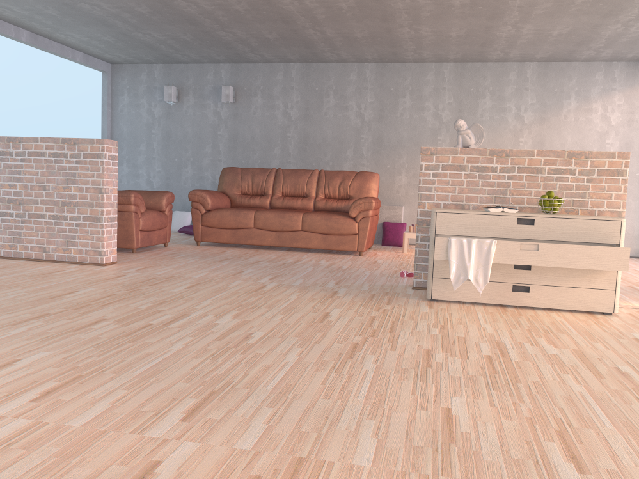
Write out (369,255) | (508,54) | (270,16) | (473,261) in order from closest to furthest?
(473,261) < (270,16) < (369,255) < (508,54)

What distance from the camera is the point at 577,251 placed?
336cm

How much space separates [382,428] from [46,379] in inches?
47.4

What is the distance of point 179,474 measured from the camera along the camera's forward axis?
4.60 feet

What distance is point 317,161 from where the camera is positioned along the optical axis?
802 cm

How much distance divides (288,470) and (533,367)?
4.53 ft

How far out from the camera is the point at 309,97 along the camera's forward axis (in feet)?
26.2

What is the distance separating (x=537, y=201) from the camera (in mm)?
4017

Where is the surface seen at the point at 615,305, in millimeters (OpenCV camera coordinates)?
(1848, 411, 3542)

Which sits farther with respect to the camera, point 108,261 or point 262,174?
point 262,174

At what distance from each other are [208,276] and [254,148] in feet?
13.4

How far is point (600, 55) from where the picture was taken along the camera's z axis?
6.86 m

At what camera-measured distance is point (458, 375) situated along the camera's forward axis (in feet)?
7.42

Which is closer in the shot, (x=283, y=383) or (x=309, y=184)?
(x=283, y=383)

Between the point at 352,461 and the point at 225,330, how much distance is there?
1.41 meters

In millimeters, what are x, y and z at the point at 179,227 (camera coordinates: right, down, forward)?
(-2012, -175, 8144)

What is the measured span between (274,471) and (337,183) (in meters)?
5.67

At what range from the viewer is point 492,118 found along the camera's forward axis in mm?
7496

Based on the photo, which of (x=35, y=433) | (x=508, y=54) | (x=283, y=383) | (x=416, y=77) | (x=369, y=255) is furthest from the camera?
(x=416, y=77)

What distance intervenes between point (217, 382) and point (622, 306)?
3043 mm

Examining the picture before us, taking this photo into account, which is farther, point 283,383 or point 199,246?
point 199,246

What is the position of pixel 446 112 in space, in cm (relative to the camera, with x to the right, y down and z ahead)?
(171, -170, 761)

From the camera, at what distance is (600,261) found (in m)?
3.34
